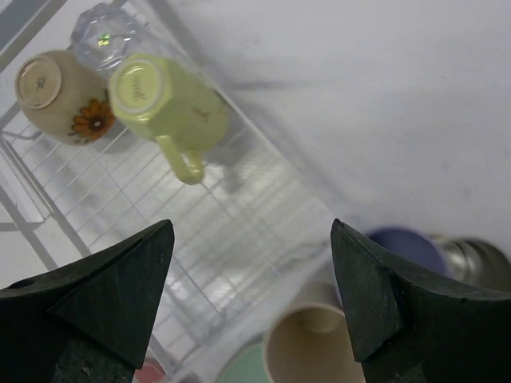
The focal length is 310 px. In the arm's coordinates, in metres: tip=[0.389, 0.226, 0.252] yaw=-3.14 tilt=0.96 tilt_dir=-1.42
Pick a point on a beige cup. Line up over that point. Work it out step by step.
Beige cup: at (307, 346)
Where the gripper would land: (299, 219)
Error right in the picture ≈ 0.014 m
Error up in the picture ≈ -0.128 m
Picture right, in the arm's axes = (cos(yaw), sin(yaw)) = (cos(-3.14), sin(-3.14)) = (-1.000, -0.002)
Picture up, in the arm's axes = (-sin(yaw), cos(yaw)) = (0.002, -1.000)
Move = error right × picture right + error up × picture up = 0.014 × (-1.000, -0.002) + (-0.128) × (0.002, -1.000) = (-0.014, 0.128) m
Goal = tip + move = (0.389, 0.226) + (-0.014, 0.128) = (0.375, 0.354) m
Distance to move = √((-0.014)² + 0.128²) = 0.129 m
Lined up already (within 0.02 m)? 0.129 ≥ 0.02, so no
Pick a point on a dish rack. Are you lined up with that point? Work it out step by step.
Dish rack: at (252, 227)
Where the gripper would land: (299, 219)
Error right in the picture ≈ -0.058 m
Error up in the picture ≈ -0.010 m
Picture right, in the arm's axes = (cos(yaw), sin(yaw)) = (cos(-3.14), sin(-3.14)) = (-1.000, -0.002)
Picture up, in the arm's axes = (-sin(yaw), cos(yaw)) = (0.002, -1.000)
Move = error right × picture right + error up × picture up = -0.058 × (-1.000, -0.002) + (-0.010) × (0.002, -1.000) = (0.058, 0.010) m
Goal = tip + move = (0.389, 0.226) + (0.058, 0.010) = (0.447, 0.236) m
Distance to move = √(0.058² + 0.010²) = 0.059 m
Lined up (within 0.02 m)? 0.059 ≥ 0.02, so no
